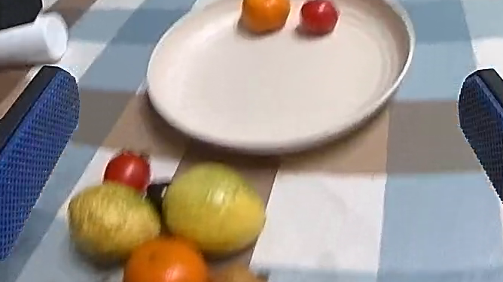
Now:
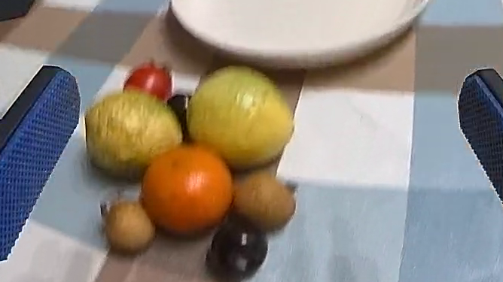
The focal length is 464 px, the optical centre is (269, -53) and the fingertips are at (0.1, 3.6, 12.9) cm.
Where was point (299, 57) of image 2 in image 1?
[272, 144]
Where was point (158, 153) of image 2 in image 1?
[137, 244]
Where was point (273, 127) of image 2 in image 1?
[244, 222]
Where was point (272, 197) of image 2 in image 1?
out of view
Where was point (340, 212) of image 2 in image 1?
out of view
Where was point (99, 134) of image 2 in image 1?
[81, 226]
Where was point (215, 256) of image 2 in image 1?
out of view
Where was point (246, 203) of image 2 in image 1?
out of view
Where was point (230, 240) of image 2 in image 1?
out of view
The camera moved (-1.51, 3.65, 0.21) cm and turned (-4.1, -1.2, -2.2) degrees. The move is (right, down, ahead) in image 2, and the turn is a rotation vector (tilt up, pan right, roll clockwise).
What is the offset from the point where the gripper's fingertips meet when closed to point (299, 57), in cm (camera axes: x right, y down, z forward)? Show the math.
Same point in image 1: (272, 144)
Lens distortion: too large to triangulate
Estimated depth ≈ 26.9 cm
Right of the camera = (x − centre x) × depth / focal length = (299 − 269) × 26.9 / 464 = 1.7 cm
Down from the camera = (y − centre y) × depth / focal length = (57 − (-53)) × 26.9 / 464 = 6.4 cm
From the fingertips = (right, down, depth) − fingertips = (1.7, 6.4, 26.9) − (0.1, 3.6, 12.9) = (1.6, 2.8, 14.0) cm
Between the fingers? no
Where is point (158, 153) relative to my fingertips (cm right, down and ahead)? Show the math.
Same point in image 1: (137, 244)
Lens distortion: too large to triangulate
Estimated depth ≈ 20.9 cm
Right of the camera ≈ -5.5 cm
Down from the camera ≈ 10.2 cm
From the fingertips = (right, down, depth) − fingertips = (-5.5, 10.2, 20.9) − (0.1, 3.6, 12.9) = (-5.6, 6.6, 8.0) cm
Between the fingers? no
